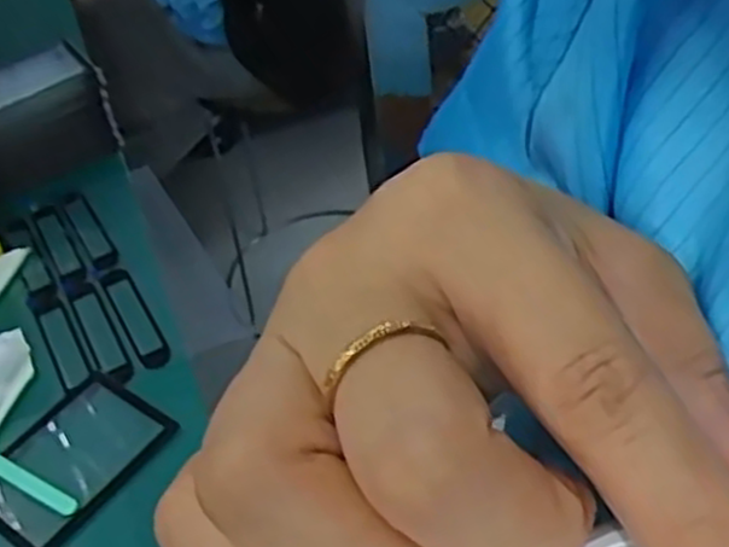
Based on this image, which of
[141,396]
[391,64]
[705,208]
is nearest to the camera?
[705,208]

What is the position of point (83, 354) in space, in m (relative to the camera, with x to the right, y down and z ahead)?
(-0.138, 0.040, 0.439)

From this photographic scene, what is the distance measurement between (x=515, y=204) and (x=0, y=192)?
437 mm

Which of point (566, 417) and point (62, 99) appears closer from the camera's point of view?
point (566, 417)

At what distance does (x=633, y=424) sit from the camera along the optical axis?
129 mm

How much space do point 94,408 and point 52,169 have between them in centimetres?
18.5

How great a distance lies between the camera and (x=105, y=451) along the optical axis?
39.7 cm

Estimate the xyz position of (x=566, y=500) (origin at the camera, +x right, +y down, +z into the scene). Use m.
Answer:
(0.029, 0.033, 0.134)

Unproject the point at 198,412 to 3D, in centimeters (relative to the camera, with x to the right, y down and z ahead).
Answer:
(-7.5, 6.3, 40.7)

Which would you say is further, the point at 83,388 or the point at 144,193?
the point at 144,193

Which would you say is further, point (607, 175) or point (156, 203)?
point (156, 203)

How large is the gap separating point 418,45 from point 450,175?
0.769 ft

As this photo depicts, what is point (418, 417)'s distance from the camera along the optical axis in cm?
12.1

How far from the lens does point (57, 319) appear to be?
0.463 metres

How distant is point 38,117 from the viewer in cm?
53.3

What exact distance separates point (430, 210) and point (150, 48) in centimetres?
113.5

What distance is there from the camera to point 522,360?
13.4 centimetres

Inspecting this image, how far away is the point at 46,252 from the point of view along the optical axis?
19.70 inches

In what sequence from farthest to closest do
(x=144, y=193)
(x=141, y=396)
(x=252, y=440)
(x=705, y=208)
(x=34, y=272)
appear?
(x=144, y=193)
(x=34, y=272)
(x=141, y=396)
(x=705, y=208)
(x=252, y=440)

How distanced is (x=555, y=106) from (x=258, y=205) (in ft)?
4.974

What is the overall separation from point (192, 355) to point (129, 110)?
977mm

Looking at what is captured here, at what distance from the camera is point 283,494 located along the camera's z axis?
12.2 centimetres

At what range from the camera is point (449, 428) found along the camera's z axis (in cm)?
12.1
